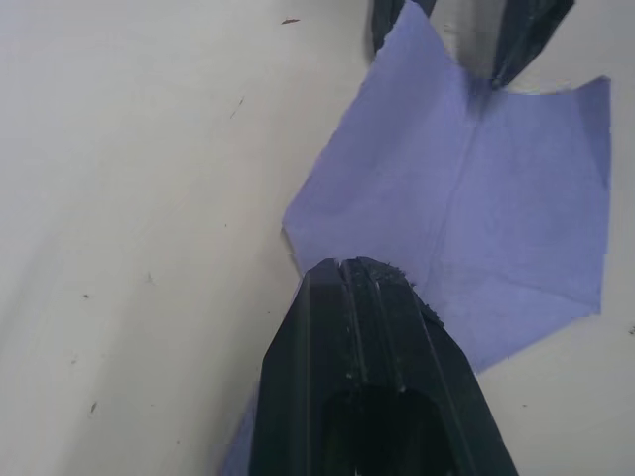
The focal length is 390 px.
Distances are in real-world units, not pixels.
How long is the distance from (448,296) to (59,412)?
10.4cm

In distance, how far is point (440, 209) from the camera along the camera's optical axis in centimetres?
10.9

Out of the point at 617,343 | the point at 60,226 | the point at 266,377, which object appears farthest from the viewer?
the point at 60,226

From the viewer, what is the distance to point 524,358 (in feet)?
0.31

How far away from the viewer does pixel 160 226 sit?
4.77 inches

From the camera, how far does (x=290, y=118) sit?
135 millimetres

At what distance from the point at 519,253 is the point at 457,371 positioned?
2.20 inches

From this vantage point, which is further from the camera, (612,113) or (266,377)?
(612,113)

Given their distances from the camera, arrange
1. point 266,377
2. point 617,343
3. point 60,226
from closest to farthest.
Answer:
point 266,377 → point 617,343 → point 60,226

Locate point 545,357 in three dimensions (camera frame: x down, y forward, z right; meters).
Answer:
(0.029, 0.093, 0.055)

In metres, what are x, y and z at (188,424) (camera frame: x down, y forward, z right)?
(0.046, 0.094, -0.032)

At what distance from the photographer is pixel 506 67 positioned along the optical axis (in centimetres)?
12.4

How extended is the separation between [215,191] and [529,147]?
98 mm

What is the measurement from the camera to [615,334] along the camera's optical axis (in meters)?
0.10

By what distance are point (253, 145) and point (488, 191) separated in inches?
2.98

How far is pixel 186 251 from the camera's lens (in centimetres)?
11.6

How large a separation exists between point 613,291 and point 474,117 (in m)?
0.06

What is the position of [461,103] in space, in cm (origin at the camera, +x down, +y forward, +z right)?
(-4.3, 12.6, 4.7)

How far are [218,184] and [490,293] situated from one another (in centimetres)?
8.6

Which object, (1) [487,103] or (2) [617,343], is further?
(1) [487,103]

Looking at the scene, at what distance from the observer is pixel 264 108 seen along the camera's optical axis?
14.0cm

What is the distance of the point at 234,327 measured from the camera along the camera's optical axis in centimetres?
10.4

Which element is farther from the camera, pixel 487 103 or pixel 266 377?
pixel 487 103
